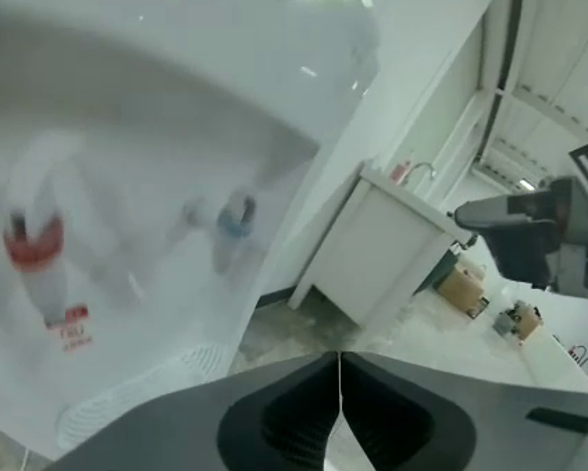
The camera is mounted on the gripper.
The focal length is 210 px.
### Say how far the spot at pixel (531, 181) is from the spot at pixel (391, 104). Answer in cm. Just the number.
371.8

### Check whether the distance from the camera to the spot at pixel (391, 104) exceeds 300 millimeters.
yep

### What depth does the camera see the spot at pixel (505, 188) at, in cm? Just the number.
266.0

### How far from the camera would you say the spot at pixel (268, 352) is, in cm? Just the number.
80.9

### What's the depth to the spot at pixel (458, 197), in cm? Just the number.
319.5

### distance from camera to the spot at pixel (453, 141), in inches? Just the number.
69.6

